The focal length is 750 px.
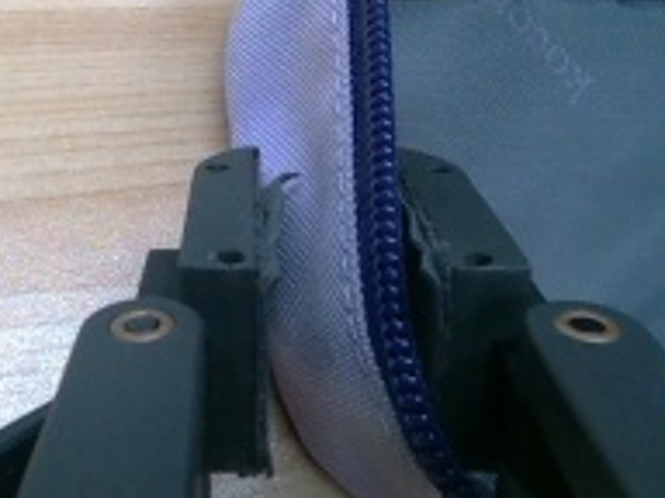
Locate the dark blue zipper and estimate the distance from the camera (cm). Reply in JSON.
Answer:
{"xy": [382, 157], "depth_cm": 8.3}

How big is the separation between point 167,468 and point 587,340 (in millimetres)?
41

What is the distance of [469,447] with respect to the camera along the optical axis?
8.0 centimetres

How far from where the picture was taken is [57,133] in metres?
0.115

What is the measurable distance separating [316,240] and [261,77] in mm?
26

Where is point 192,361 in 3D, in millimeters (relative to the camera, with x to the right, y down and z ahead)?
(-13, 10, 68)

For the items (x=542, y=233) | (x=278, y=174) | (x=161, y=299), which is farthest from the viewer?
(x=542, y=233)

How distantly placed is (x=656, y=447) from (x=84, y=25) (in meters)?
0.107

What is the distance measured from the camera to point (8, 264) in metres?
0.106

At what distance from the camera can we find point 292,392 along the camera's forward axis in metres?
0.092

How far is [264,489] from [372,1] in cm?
6.5

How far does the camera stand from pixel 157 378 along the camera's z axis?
6.6 centimetres

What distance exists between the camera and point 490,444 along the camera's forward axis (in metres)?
0.080

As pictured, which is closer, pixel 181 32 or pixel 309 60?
pixel 309 60

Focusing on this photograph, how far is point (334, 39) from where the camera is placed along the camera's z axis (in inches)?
3.45

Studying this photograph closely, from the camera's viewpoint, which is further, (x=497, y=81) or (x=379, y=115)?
(x=497, y=81)

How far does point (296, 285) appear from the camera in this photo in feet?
0.299

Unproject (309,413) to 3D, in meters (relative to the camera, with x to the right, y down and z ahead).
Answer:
(-0.003, 0.020, 0.090)
